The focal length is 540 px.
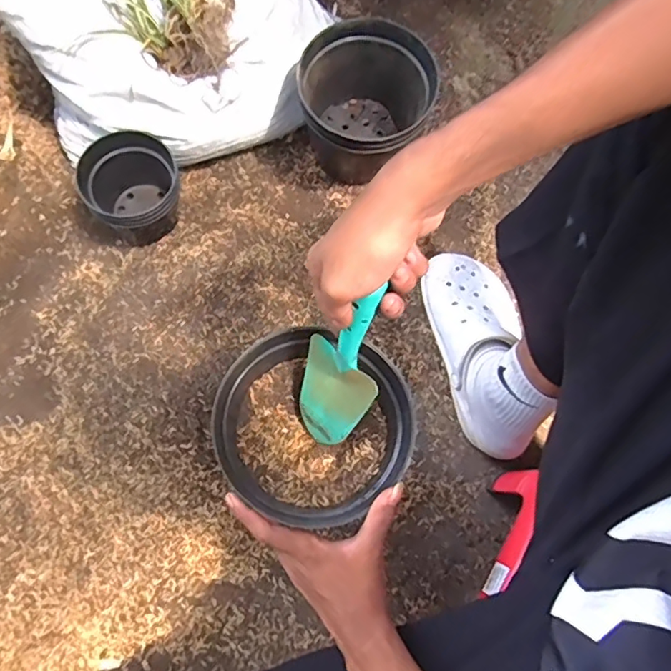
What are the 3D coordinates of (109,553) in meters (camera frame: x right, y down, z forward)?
(-0.281, 0.271, 0.654)

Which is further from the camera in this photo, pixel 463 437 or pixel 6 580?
pixel 463 437

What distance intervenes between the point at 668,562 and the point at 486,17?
0.848 metres

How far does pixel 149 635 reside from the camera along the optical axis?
64.1 cm

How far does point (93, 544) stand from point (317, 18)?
75.6 cm

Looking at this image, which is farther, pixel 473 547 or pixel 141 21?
pixel 473 547

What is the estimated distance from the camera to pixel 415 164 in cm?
30.8

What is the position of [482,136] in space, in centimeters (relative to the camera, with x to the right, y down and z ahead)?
(7.9, -10.7, 29.7)

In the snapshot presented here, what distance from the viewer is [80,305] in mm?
727

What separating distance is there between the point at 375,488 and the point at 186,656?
0.358 metres

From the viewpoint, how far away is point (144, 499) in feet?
2.149

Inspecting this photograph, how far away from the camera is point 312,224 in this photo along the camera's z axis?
2.587 ft

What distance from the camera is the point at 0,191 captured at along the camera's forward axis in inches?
30.06

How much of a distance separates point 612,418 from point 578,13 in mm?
776

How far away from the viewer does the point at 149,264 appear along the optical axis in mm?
696

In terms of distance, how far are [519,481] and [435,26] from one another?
2.324 ft

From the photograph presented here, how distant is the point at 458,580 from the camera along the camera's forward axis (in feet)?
2.249

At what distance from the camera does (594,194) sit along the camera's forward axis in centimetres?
43.0

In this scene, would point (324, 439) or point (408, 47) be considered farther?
point (408, 47)

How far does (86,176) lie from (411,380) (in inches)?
19.48

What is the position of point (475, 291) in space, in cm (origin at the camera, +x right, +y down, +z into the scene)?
(18.4, -5.8, 72.9)

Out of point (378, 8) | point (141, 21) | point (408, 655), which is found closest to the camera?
point (408, 655)

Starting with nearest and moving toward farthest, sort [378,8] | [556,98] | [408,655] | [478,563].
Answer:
[556,98], [408,655], [478,563], [378,8]
